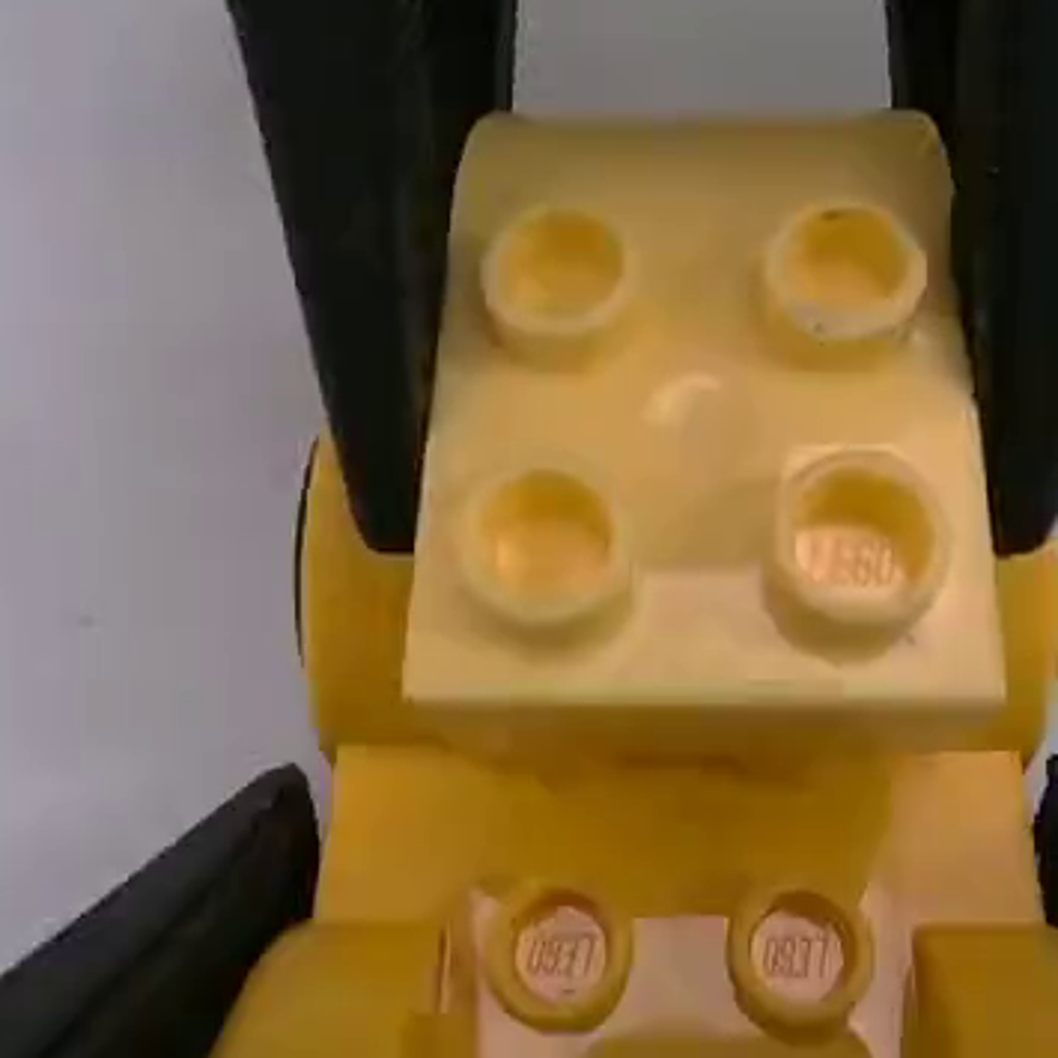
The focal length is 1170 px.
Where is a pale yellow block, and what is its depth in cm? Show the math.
Pixel: (683, 409)
Edge pixels: (699, 125), (703, 753)
Span in pixels = √((703 − 699)² + (753 − 125)²) = 628 px
Actual span ≈ 4.2 cm
Depth = focal length × actual span ÷ span in pixels = 1170 × 4.2 ÷ 628 = 7.8 cm
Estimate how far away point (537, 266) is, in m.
0.077
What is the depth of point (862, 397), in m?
0.073
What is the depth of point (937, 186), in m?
0.080
